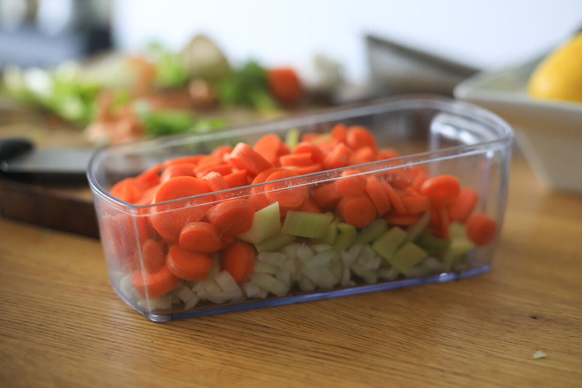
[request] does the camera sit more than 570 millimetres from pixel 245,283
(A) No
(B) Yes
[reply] A
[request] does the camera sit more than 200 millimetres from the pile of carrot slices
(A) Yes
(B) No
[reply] A
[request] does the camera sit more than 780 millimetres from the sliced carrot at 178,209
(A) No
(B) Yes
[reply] A
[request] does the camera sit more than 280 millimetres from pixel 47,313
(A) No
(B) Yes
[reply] B
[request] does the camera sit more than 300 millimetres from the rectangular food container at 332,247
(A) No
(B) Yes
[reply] B
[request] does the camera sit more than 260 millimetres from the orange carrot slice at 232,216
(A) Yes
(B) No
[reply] A
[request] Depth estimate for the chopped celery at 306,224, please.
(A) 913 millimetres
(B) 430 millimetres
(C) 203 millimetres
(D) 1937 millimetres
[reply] B
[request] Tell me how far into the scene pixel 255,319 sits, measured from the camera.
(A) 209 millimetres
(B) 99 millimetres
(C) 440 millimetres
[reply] C
